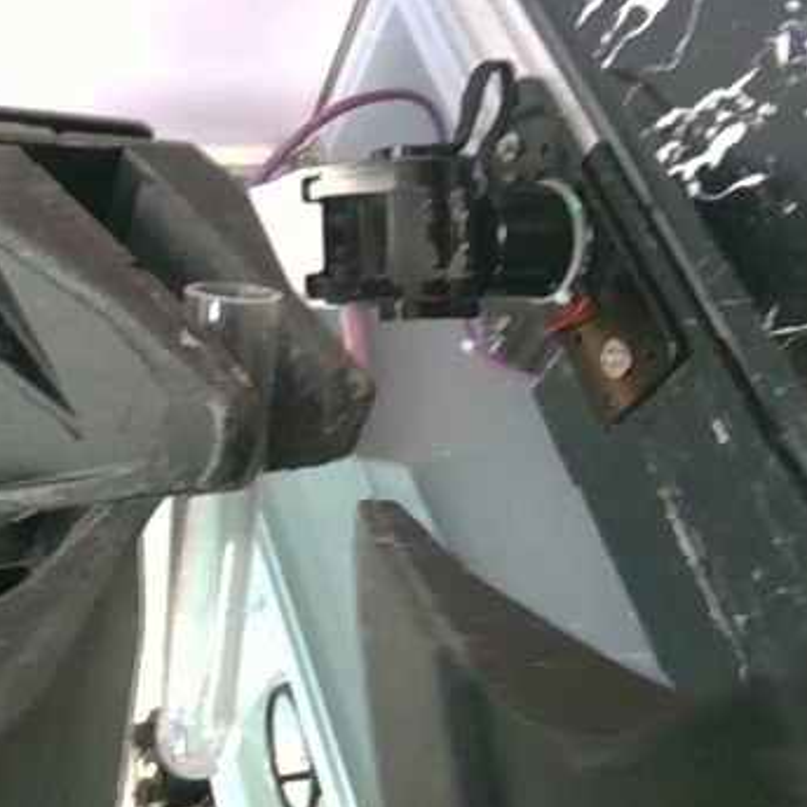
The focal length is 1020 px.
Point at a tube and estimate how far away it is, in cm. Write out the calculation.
Location: (231, 308)
Endpoints: (172, 528), (252, 533)
Size in the image = sqrt((252 - 172)**2 + (533 - 528)**2) = 80 px
Physical size ~ 1.1 cm
Depth = focal length * physical size / size in the image = 1020 * 1.1 / 80 = 14.0 cm
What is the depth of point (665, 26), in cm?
47.5
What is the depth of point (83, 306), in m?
0.145
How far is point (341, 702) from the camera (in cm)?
58.8
